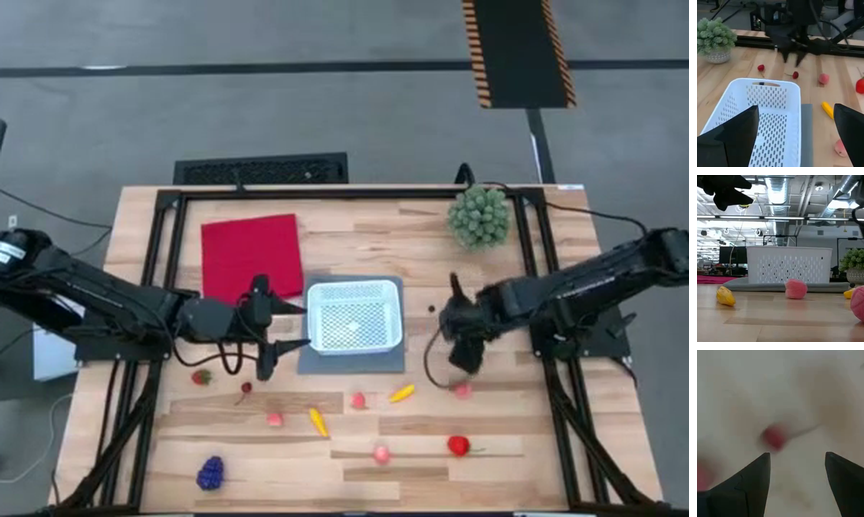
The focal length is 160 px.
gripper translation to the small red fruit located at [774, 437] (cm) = 1.9 to the left, 0.3 up, 2.9 forward
